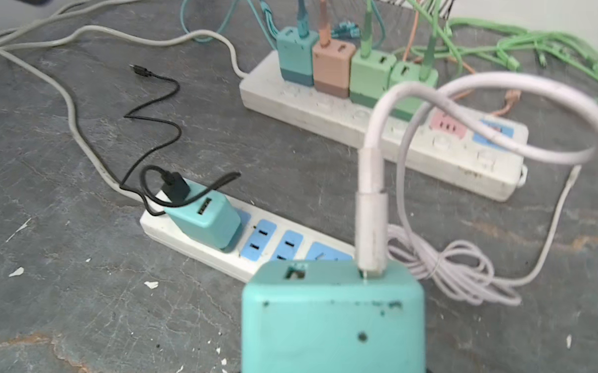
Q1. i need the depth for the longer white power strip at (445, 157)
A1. I'd estimate 29.6 cm.

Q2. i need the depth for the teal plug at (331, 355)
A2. I'd estimate 6.9 cm.

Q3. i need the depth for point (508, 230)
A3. I'd estimate 27.7 cm.

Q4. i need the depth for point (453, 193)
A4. I'd estimate 30.7 cm.

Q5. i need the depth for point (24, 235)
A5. I'd estimate 32.2 cm.

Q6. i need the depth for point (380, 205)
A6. I'd estimate 7.7 cm.

